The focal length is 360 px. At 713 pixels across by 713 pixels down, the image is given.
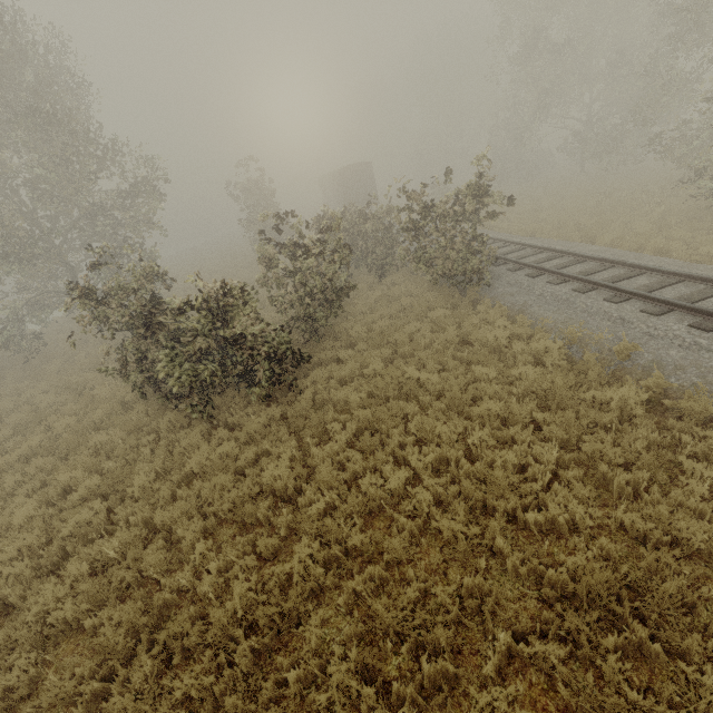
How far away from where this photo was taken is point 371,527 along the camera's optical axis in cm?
579

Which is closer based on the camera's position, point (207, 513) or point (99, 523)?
point (207, 513)

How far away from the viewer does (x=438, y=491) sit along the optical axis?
574cm

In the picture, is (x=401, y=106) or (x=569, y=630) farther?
(x=401, y=106)

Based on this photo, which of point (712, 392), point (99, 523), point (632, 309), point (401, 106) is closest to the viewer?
point (712, 392)

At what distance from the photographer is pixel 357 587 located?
185 inches

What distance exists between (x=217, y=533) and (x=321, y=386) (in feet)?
13.9

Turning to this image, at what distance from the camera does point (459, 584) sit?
4734 mm

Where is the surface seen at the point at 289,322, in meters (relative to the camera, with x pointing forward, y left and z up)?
(11.24, 2.13, 1.07)

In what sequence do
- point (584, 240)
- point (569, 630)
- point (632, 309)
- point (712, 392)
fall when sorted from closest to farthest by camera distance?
point (569, 630), point (712, 392), point (632, 309), point (584, 240)

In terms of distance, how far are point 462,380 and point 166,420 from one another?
7.57 m

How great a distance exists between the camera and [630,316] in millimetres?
8281

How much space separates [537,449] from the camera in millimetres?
5898

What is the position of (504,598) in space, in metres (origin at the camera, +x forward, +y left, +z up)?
(4.46, -1.85, -3.03)

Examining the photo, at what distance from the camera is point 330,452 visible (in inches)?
284

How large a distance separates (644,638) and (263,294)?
18729 millimetres

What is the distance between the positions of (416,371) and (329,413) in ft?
7.57

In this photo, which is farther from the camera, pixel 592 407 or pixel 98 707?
pixel 592 407

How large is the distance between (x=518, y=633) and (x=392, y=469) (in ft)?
9.55

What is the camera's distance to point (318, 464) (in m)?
7.04

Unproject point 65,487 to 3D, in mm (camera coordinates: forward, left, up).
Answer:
(8203, 6703, -3012)

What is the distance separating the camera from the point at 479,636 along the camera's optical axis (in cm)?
419
